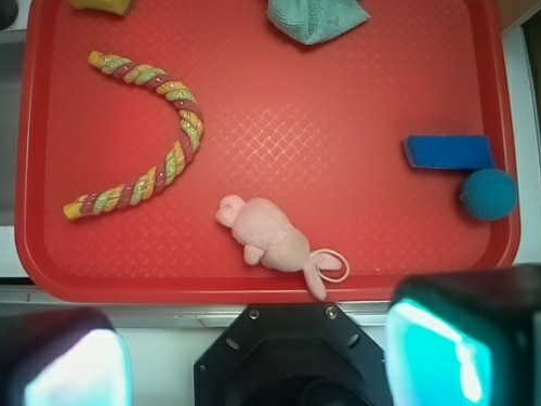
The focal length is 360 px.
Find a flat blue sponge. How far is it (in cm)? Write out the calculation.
Position in the image: (448, 153)
Endpoints: (405, 153), (491, 153)
Size in the image = 491 - 405 = 86 px
Actual size ~ 7.4 cm
Depth = focal length * actual size / size in the image = 360 * 7.4 / 86 = 31.0 cm
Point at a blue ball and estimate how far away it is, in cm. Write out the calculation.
Position in the image: (489, 195)
Endpoints: (460, 195), (517, 195)
Size in the image = 517 - 460 = 57 px
Actual size ~ 4.4 cm
Depth = focal length * actual size / size in the image = 360 * 4.4 / 57 = 27.8 cm
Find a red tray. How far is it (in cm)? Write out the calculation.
Position in the image: (258, 67)
Endpoints: (19, 130), (510, 119)
Size in the image = sqrt((510 - 19)**2 + (130 - 119)**2) = 491 px
Actual size ~ 41.4 cm
Depth = focal length * actual size / size in the image = 360 * 41.4 / 491 = 30.4 cm
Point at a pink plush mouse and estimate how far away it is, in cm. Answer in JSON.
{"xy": [273, 236], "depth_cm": 26.7}
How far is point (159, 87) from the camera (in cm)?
29.6
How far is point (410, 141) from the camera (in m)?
0.291
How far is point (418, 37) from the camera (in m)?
0.309
